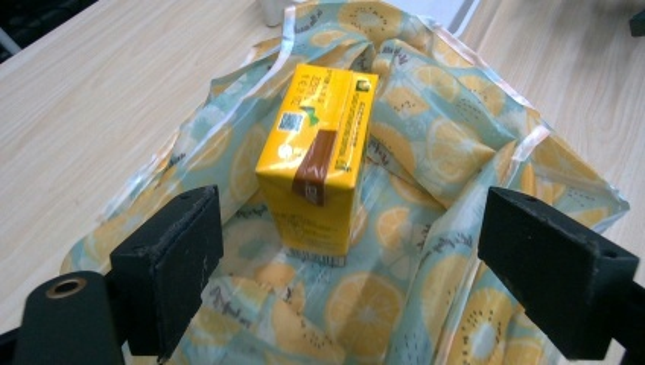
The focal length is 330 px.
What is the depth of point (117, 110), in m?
0.30
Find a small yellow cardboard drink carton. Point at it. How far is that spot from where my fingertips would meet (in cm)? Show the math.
Where the fingertips would meet: at (350, 204), depth ≈ 11.4 cm
Small yellow cardboard drink carton: at (309, 163), depth ≈ 13.0 cm
Ahead = object depth - fingertip depth = 13.0 - 11.4 = 1.6 cm
Right of the fingertips ≈ -1.5 cm
Down from the fingertips ≈ -1.5 cm
Distance = √(ahead² + right² + down²) = √(1.6² + (-1.5)² + (-1.5)²) = 2.7 cm
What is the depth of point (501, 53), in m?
0.31
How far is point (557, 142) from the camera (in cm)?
19.3
